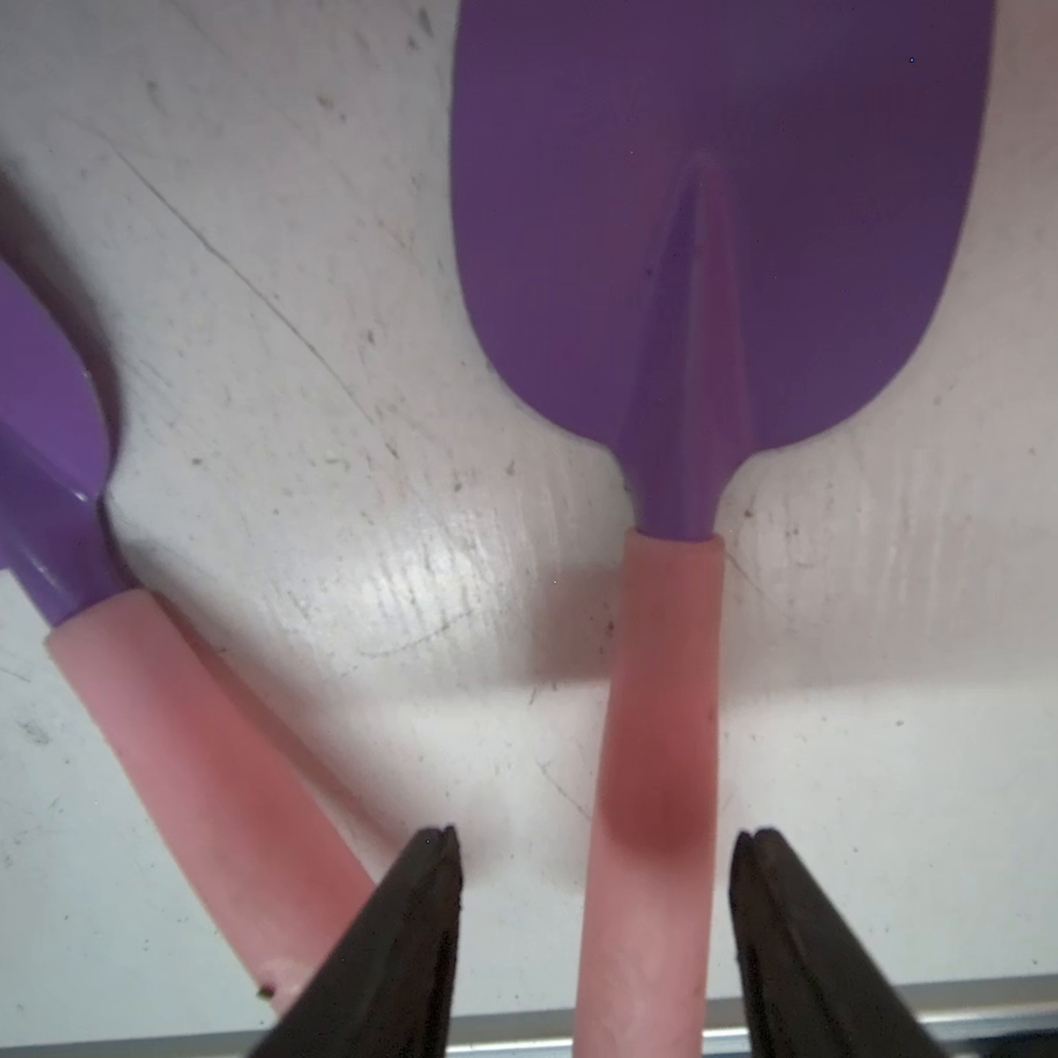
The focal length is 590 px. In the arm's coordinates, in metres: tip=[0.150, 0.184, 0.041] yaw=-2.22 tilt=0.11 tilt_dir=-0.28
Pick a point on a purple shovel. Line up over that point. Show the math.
Purple shovel: at (717, 231)
Going straight down, the gripper lands at: (615, 839)
Error right in the image ≈ 0.013 m
Error up in the image ≈ 0.088 m
Image right, in the arm's axes = (cos(yaw), sin(yaw)) = (cos(-2.22), sin(-2.22)) = (-0.605, -0.797)
Image up, in the arm's axes = (-sin(yaw), cos(yaw)) = (0.797, -0.605)
Move = error right · image right + error up · image up = 0.013 · (-0.605, -0.797) + 0.088 · (0.797, -0.605) = (0.062, -0.064) m
New position = tip + move = (0.150, 0.184) + (0.062, -0.064) = (0.212, 0.120) m
Distance to move = √(0.062² + (-0.064)²) = 0.089 m
Already lined up (within 0.02 m)? 0.089 ≥ 0.02, so no
